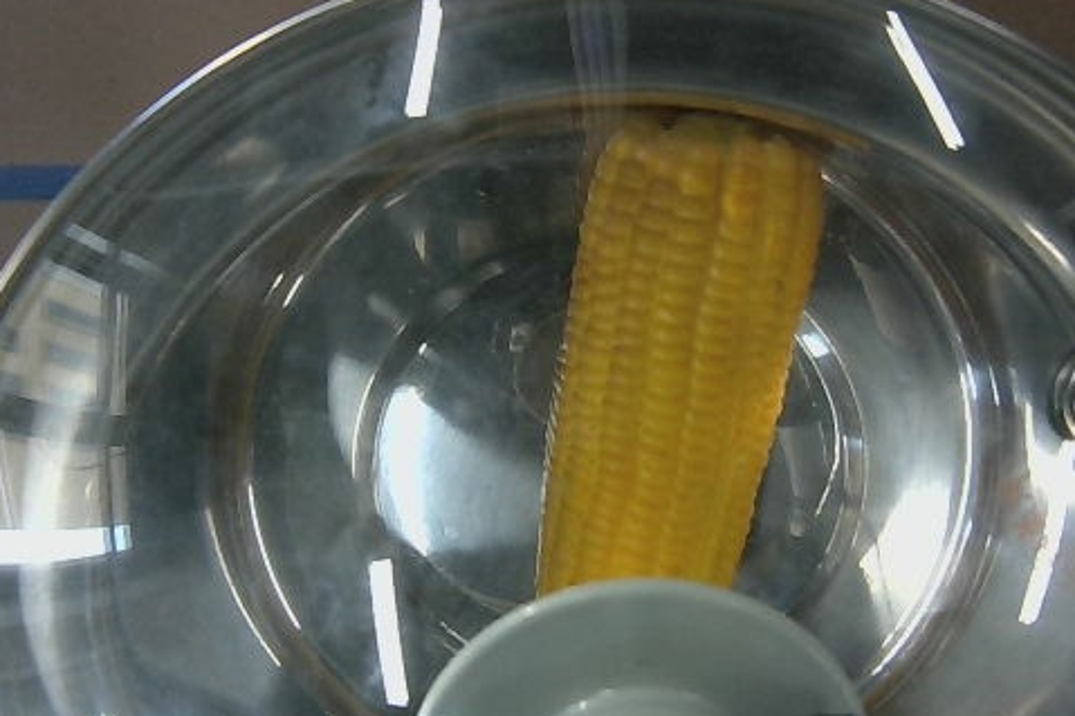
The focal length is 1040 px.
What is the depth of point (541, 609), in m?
0.158
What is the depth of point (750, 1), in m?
0.171
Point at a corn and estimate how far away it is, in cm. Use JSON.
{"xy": [703, 214], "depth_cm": 20.2}
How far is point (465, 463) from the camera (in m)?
0.292
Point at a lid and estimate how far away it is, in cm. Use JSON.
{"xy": [234, 479], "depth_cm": 23.7}
